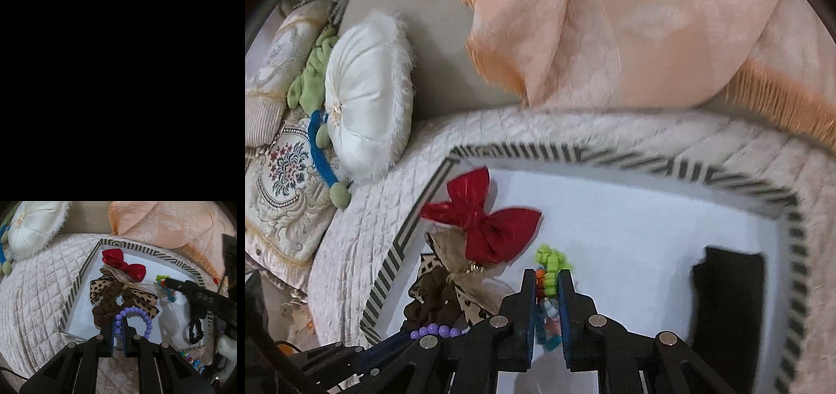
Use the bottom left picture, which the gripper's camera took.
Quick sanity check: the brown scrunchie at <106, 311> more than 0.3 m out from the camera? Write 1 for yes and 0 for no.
0
